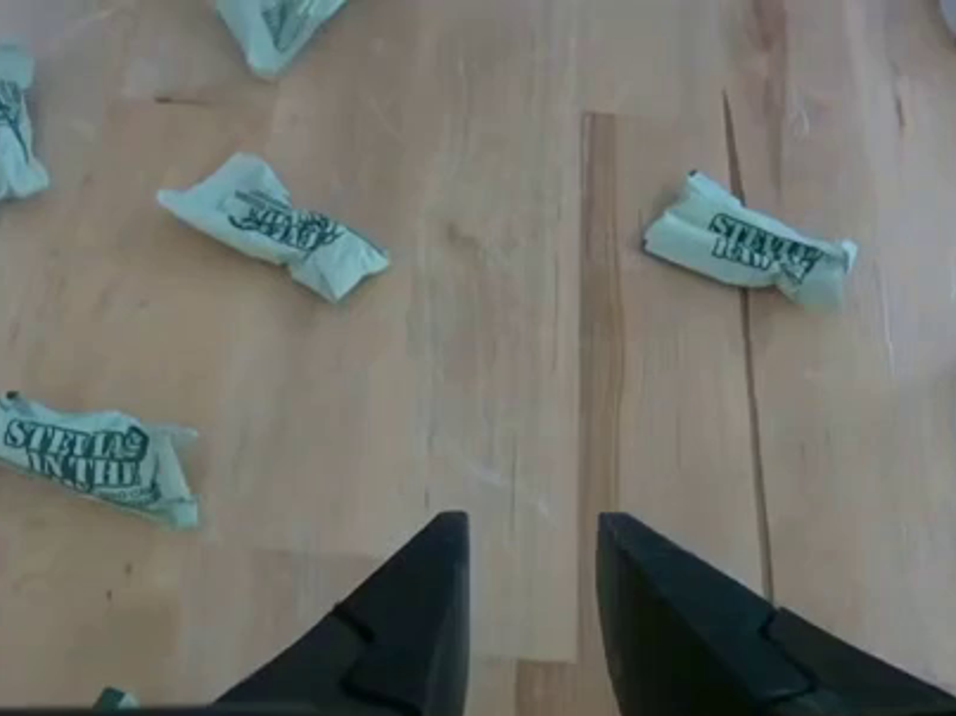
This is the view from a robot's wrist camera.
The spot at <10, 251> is 0.0 cm above the work surface.
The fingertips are 6.7 cm off the work surface.
